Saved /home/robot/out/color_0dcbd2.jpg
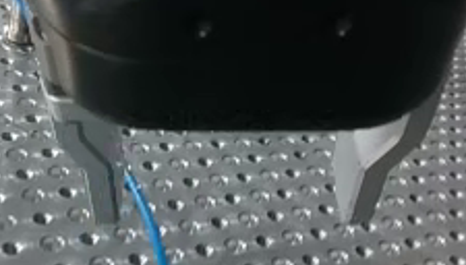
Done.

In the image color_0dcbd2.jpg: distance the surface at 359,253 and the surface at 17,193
The direct distance between the surface at 359,253 and the surface at 17,193 works out to 14.5 cm.
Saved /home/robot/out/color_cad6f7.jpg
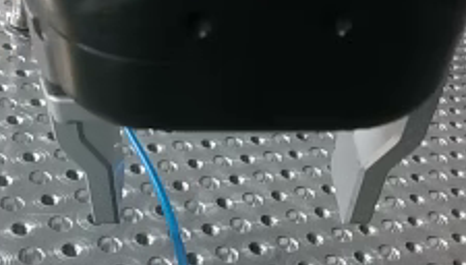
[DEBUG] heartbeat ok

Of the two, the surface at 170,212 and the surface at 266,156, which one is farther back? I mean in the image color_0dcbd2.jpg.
Of the surface at 170,212 and the surface at 266,156, the one sitting further away is the surface at 266,156.
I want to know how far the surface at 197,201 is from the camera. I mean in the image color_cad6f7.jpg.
The surface at 197,201 has a depth from the camera of 25.9 cm.
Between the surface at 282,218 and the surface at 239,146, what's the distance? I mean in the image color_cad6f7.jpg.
The straight-line distance between the surface at 282,218 and the surface at 239,146 is 5.3 cm.
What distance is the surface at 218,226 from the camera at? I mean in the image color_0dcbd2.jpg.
Relative to the camera, the surface at 218,226 sits at a depth of 26.1 cm.
